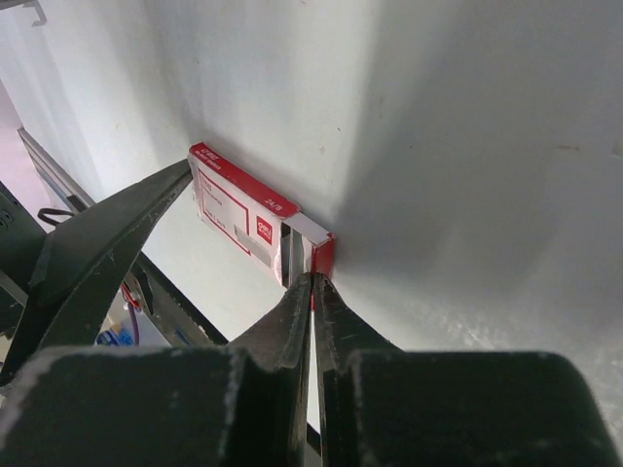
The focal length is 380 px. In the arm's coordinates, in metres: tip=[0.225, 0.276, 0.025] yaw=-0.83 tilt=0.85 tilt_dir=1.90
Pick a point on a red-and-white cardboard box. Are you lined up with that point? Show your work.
Red-and-white cardboard box: at (267, 226)
Spot straight below the gripper: (325, 270)
Offset right in the picture ≈ -0.019 m
Offset up in the picture ≈ 0.018 m
Picture right, in the arm's axes = (cos(yaw), sin(yaw)) = (cos(-0.83), sin(-0.83)) = (0.675, -0.738)
Picture up, in the arm's axes = (-sin(yaw), cos(yaw)) = (0.738, 0.675)
Move = offset right × picture right + offset up × picture up = -0.019 × (0.675, -0.738) + 0.018 × (0.738, 0.675) = (0.000, 0.026) m
Target = tip + move = (0.225, 0.276) + (0.000, 0.026) = (0.225, 0.302) m
Distance to move = √(0.000² + 0.026²) = 0.026 m
Lined up (within 0.02 m)? 0.026 ≥ 0.02, so no
